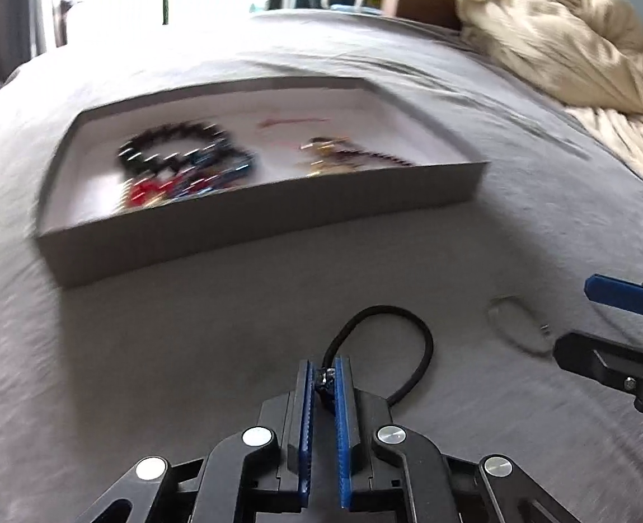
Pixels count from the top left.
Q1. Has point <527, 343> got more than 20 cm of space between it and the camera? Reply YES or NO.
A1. NO

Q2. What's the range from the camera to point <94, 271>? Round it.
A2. That's 14 cm.

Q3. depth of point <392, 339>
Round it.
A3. Roughly 15 cm from the viewpoint.

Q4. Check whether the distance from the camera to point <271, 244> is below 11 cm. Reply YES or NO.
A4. NO

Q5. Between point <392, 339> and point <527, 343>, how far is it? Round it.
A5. Around 8 cm.

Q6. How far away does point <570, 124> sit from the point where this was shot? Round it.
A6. Approximately 62 cm.

